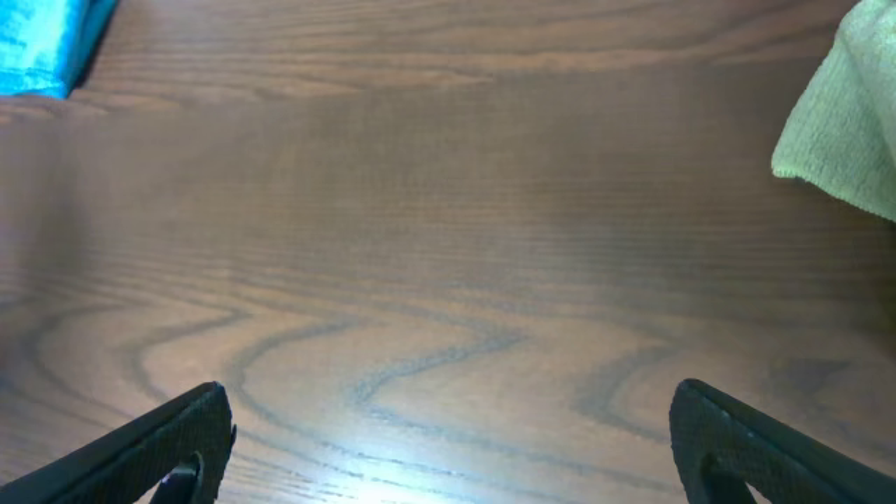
To aim directly at the lime-green cloth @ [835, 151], the end effector must shift, in its own camera frame, up.
Relative to the gripper, the lime-green cloth is on the right.
Projected onto the approach axis, the distance from the fingertips to the lime-green cloth comes to 0.17 m.
